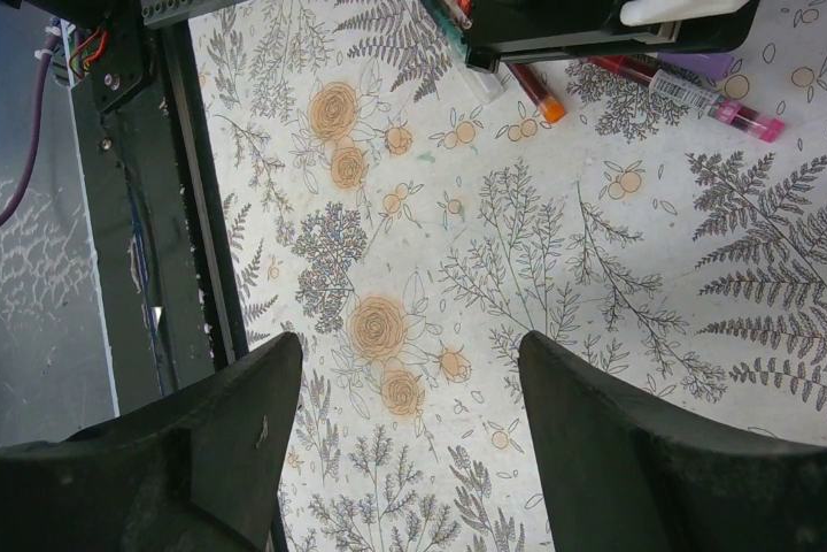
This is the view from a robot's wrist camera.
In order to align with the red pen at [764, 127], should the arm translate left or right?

right

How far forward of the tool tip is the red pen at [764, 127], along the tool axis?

10.7 cm

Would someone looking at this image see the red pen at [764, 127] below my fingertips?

no

